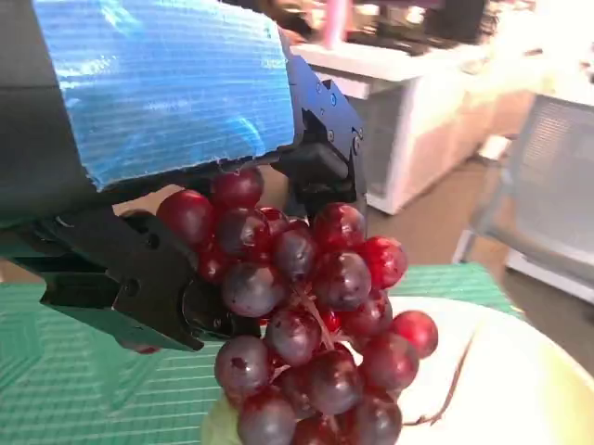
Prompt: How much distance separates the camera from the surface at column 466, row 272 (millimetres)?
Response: It's about 430 mm away.

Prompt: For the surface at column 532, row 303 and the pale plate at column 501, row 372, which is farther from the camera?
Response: Farther: the surface at column 532, row 303

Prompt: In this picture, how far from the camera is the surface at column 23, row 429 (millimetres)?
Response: The camera is 263 mm from the surface at column 23, row 429.

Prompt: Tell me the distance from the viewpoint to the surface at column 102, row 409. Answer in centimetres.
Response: Looks like 27.8 cm.

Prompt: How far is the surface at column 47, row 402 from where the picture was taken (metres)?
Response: About 0.281 m from the camera.

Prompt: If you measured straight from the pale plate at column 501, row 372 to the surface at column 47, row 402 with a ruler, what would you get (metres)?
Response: I'd say 0.354 m.

